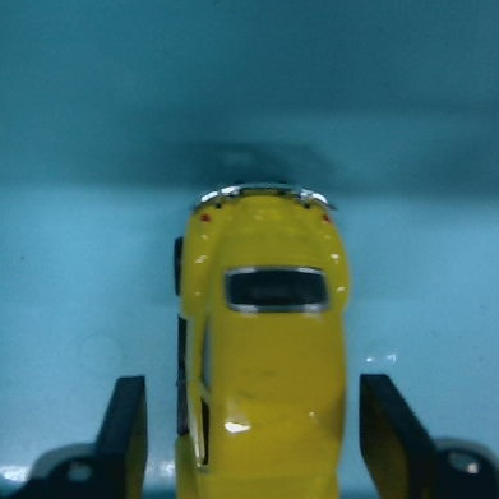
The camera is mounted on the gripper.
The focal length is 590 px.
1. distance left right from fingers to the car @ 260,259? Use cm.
right: 0.1 cm
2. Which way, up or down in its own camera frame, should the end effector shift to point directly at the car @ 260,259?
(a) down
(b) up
(b) up
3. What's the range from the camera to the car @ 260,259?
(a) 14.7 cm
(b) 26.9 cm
(a) 14.7 cm
